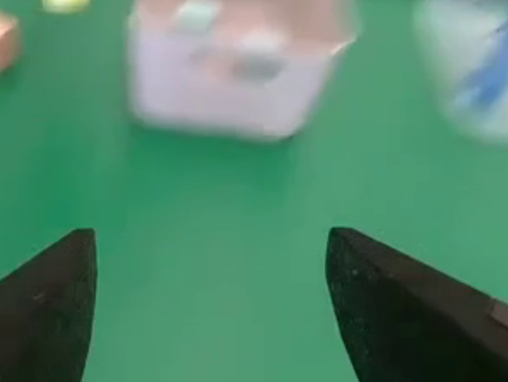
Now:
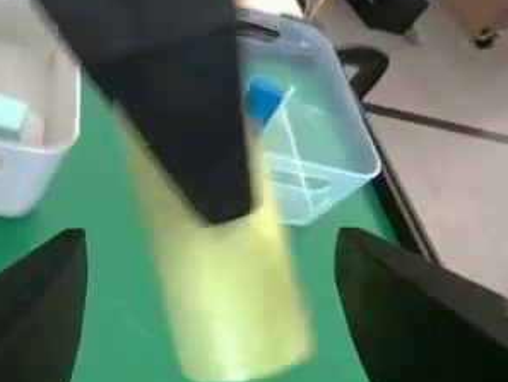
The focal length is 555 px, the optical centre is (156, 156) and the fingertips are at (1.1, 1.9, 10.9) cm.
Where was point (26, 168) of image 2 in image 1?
[300, 73]
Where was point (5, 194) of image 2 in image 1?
[276, 109]
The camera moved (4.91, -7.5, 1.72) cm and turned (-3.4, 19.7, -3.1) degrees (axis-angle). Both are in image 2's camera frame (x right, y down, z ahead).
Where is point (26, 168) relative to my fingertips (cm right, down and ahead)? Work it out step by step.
Same point in image 1: (300, 73)
Lens distortion: small
Without the rotation = (300, 73) rotated by (3.4, -19.7, 3.1) degrees = (112, 44)
Parallax in y = 44 − 168 = -124 px
Pixels from centre = 44 − 156 = -112 px
Depth = (focal length × move down − pixels from centre × move ahead) ÷ parallax = (555 × (-7.5) − (-112) × 1.72) ÷ (-124) = (-4162.5 − (-192.64)) ÷ (-124) = -3969.86 ÷ (-124) = 32.0 cm
Right of the camera = (x − centre x) × depth ÷ focal length = (26 − 156) × 32.0 ÷ 555 = -7.5 cm
Down from the camera = (y − centre y) × depth ÷ focal length = (168 − 156) × 32.0 ÷ 555 = 0.7 cm
Offset = (right, down, depth) − fingertips = (-7.5, 0.7, 32.0) − (1.1, 1.9, 10.9) = (-8.6, -1.2, 21.1) cm
Between the fingers? no
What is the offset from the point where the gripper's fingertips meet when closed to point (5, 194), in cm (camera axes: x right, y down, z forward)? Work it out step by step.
Same point in image 1: (276, 109)
Lens distortion: small
Without the rotation = (276, 109) rotated by (3.4, -19.7, 3.1) degrees = (86, 78)
Parallax in y = 78 − 194 = -116 px
Pixels from centre = 78 − 156 = -78 px
Depth = (focal length × move down − pixels from centre × move ahead) ÷ parallax = (555 × (-7.5) − (-78) × 1.72) ÷ (-116) = (-4162.5 − (-134.16)) ÷ (-116) = -4028.34 ÷ (-116) = 34.7 cm
Right of the camera = (x − centre x) × depth ÷ focal length = (5 − 156) × 34.7 ÷ 555 = -9.4 cm
Down from the camera = (y − centre y) × depth ÷ focal length = (194 − 156) × 34.7 ÷ 555 = 2.4 cm
Offset = (right, down, depth) − fingertips = (-9.4, 2.4, 34.7) − (1.1, 1.9, 10.9) = (-10.5, 0.5, 23.8) cm
Between the fingers? no
